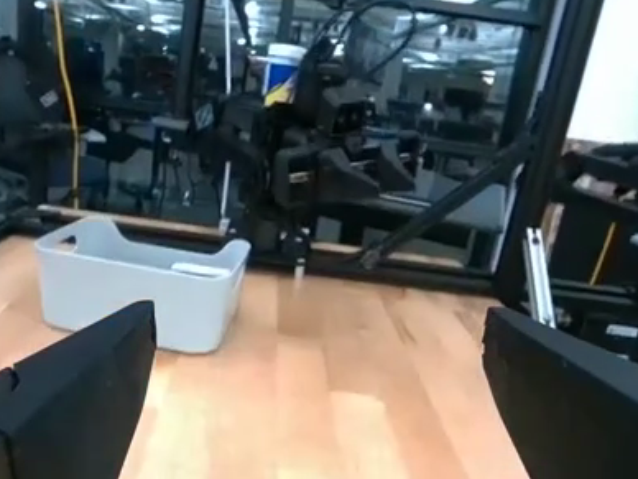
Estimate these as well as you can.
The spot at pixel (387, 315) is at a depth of 68.1 centimetres.
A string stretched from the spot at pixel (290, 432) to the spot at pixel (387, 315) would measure 29.1 centimetres.
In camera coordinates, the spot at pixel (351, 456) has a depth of 40.3 centimetres.
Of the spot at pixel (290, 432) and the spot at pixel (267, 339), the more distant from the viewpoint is the spot at pixel (267, 339).
